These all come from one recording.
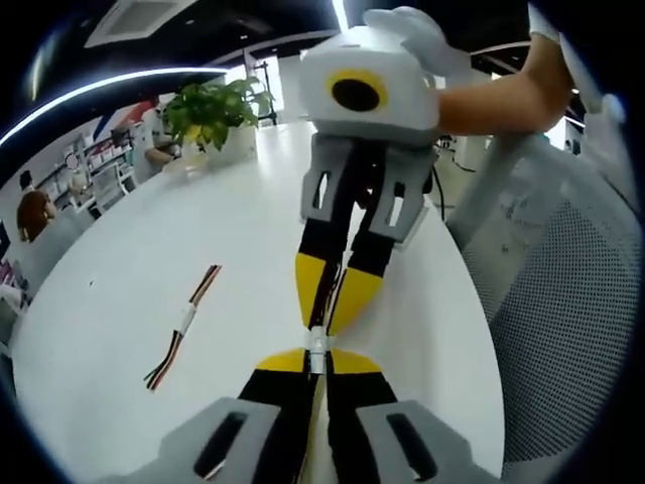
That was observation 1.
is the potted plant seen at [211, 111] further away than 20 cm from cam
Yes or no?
yes

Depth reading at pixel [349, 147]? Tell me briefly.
The camera is 12.9 cm from pixel [349, 147].

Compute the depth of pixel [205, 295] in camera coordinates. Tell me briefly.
The camera is 20.1 cm from pixel [205, 295].

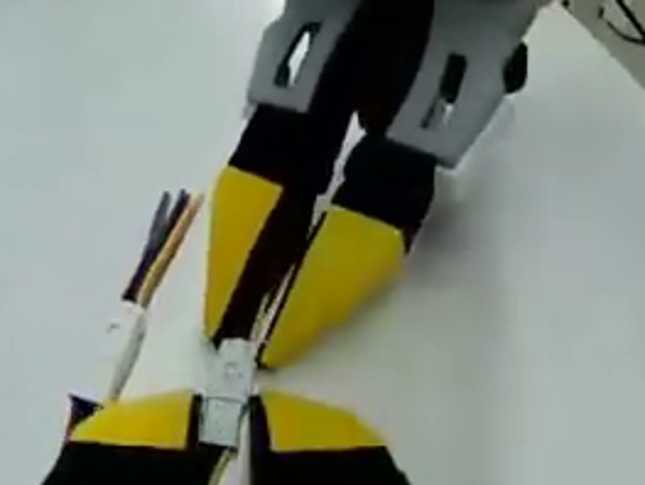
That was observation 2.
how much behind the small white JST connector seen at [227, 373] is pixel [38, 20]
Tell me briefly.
Pixel [38, 20] sits 20.4 cm further back.

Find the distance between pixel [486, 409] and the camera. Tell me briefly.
I'd say 14.0 cm.

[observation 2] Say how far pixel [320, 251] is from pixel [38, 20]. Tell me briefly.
Roughly 34.7 cm in a straight line.

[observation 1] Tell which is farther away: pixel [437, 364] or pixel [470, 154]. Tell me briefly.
Pixel [470, 154] sits farther back.

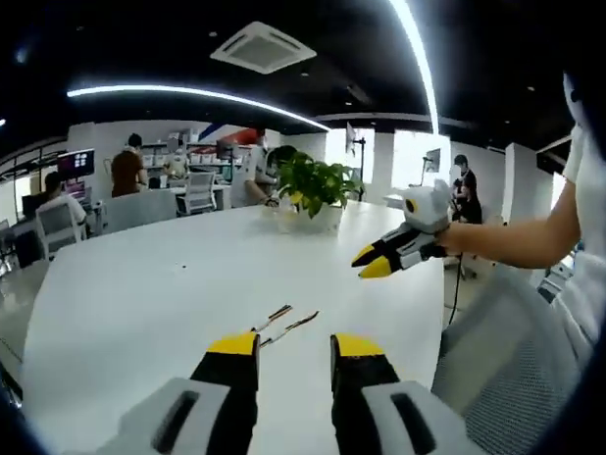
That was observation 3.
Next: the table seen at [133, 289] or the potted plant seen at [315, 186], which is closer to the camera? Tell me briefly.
That's the table.

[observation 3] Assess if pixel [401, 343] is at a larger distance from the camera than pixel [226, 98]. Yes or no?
no

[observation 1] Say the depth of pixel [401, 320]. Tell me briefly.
The depth is 16.3 cm.

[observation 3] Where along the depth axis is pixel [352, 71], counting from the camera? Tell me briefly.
Approximately 281.5 cm.

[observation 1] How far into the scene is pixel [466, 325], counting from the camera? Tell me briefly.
It's roughly 14.7 cm from the lens.

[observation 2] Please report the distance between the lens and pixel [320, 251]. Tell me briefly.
Approximately 13.8 cm.

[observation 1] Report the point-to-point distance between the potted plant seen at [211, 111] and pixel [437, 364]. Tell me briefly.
Best guess: 75.5 cm.

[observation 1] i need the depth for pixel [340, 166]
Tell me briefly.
Somewhere near 13.1 cm.

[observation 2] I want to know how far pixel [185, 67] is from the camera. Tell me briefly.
Somewhere near 28.4 cm.

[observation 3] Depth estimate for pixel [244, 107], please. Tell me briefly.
Looks like 475.0 cm.

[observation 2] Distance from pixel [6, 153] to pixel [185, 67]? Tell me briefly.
approx 12.1 cm

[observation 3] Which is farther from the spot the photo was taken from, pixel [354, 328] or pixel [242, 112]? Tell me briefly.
It's pixel [242, 112].

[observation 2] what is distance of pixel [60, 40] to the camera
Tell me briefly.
About 30.9 cm from the camera.

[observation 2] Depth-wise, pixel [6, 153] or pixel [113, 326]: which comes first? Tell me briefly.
The closer one is pixel [113, 326].

